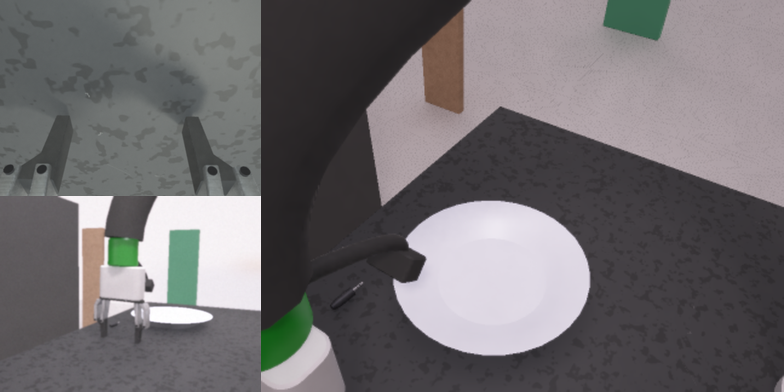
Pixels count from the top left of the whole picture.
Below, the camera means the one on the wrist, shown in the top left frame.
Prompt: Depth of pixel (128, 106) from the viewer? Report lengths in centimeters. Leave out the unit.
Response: 13.6

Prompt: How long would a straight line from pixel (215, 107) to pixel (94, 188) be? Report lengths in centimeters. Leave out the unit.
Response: 13.4

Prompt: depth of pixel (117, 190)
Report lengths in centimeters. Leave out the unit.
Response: 21.2

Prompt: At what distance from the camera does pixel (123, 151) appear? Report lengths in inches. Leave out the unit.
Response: 6.6

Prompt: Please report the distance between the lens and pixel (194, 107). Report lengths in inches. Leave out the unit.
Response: 5.3

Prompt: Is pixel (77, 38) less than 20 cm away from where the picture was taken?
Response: Yes

